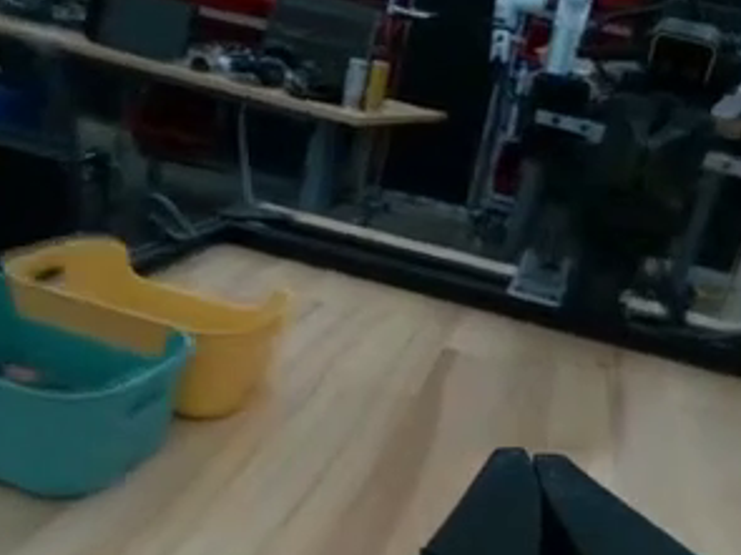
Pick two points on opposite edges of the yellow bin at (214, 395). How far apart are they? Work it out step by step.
Physical size ≈ 14.8 cm
Edge pixels: (11, 284), (268, 364)
Apparent size = sqrt((268 - 11)^2 + (364 - 284)^2) = 269 px
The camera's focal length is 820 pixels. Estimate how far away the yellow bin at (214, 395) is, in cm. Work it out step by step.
Distance = focal length * physical size / apparent size = 820 * 14.8 / 269 = 45.1 cm
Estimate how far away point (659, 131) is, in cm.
54.5
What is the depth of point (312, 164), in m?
2.954
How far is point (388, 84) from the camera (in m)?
2.685
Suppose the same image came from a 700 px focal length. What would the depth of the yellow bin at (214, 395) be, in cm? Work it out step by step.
Distance = focal length * physical size / apparent size = 700 * 14.8 / 269 = 38.5 cm
